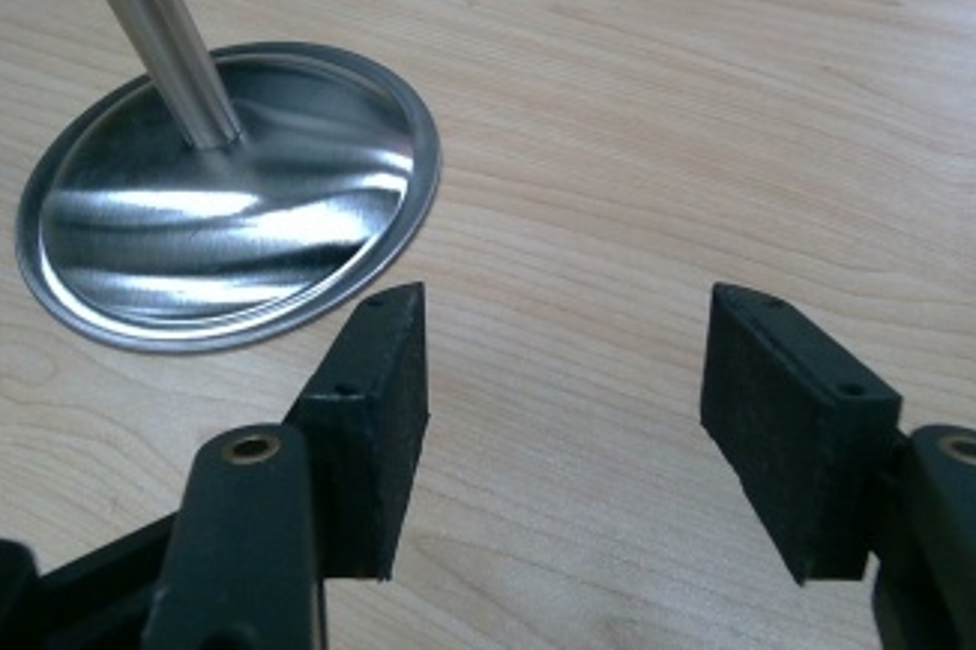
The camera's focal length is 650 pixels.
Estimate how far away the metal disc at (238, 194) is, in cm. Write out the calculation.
Physical span ≈ 14.5 cm
Opposite edges: (22, 270), (435, 127)
Apparent span = √((435 − 22)² + (270 − 127)²) = 437 px
Distance from the camera = focal length × physical span / apparent span = 650 × 14.5 / 437 = 21.6 cm
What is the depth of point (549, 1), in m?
0.289
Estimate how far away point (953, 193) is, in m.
0.222
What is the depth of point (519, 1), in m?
0.290
